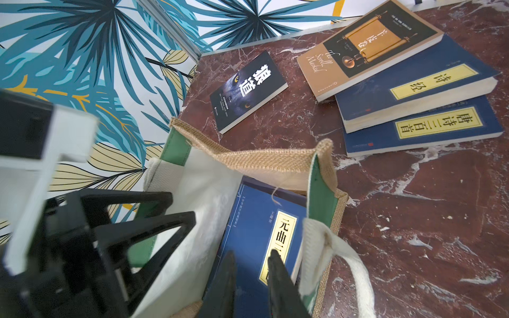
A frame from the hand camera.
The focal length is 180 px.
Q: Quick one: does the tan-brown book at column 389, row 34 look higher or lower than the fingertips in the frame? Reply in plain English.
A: In the frame, the tan-brown book at column 389, row 34 appears higher than the fingertips.
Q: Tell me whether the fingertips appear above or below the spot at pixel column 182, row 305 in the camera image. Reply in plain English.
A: The fingertips appear above the spot at pixel column 182, row 305 in the camera image.
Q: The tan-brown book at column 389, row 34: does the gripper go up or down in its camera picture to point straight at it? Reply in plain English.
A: In the gripper's camera frame, the direction toward the tan-brown book at column 389, row 34 is up.
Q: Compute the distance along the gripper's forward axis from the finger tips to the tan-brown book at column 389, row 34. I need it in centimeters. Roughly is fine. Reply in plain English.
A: The forward distance from the fingertips along the gripper's axis to the tan-brown book at column 389, row 34 is 34 cm.
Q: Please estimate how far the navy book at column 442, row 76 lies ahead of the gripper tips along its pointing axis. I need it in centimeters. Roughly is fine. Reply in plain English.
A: In the gripper's forward direction, the gap from the tips to the navy book at column 442, row 76 measures 23 cm.
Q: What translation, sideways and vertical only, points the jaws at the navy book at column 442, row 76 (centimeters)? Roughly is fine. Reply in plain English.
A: The horizontal and vertical correction to target the navy book at column 442, row 76 is 29 cm to the right and 7 cm up.
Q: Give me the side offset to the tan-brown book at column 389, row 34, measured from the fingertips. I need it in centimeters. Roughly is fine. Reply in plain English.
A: The off-center distance of the tan-brown book at column 389, row 34 from the gripper centerline is 26 cm to the right.
